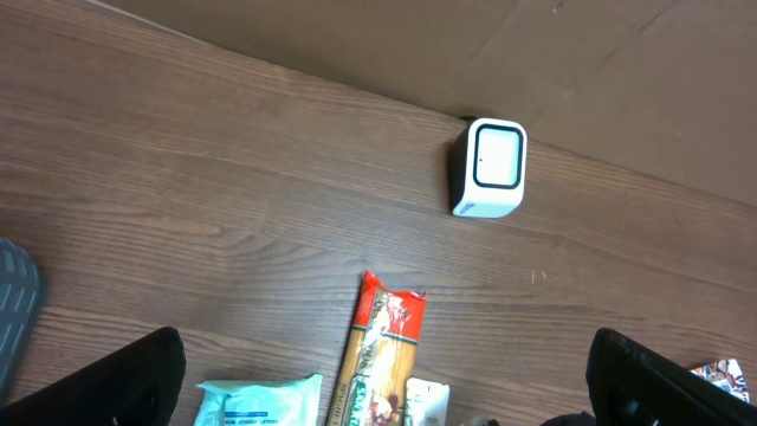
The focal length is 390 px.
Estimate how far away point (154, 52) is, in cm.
52.2
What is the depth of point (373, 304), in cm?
46.6
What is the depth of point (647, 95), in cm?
50.4
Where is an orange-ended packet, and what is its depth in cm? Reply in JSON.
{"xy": [385, 335], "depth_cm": 45.3}
